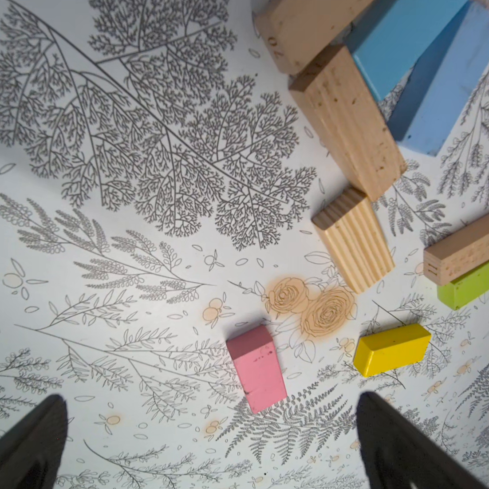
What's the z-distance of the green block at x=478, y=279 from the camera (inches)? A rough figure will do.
About 9 in.

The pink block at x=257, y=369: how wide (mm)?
About 28 mm.

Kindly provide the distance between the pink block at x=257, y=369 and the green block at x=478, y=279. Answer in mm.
About 178 mm.

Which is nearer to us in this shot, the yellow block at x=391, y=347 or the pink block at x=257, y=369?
The pink block.

